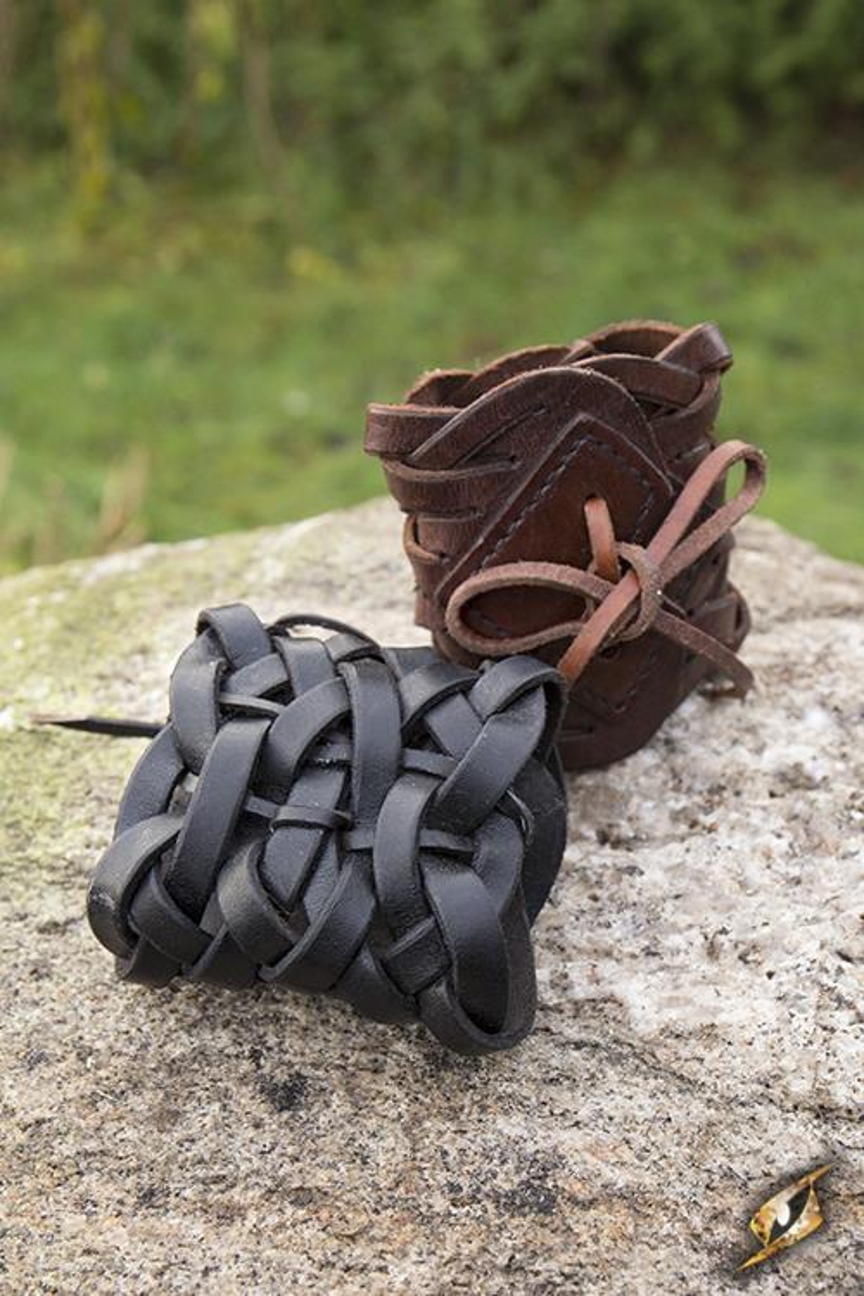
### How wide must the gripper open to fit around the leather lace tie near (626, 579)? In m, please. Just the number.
0.070

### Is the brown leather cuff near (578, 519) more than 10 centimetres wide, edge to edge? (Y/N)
N

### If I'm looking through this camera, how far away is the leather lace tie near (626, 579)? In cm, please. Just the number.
45.1

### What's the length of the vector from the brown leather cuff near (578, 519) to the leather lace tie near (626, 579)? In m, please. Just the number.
0.017

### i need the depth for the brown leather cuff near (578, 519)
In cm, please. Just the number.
45.7

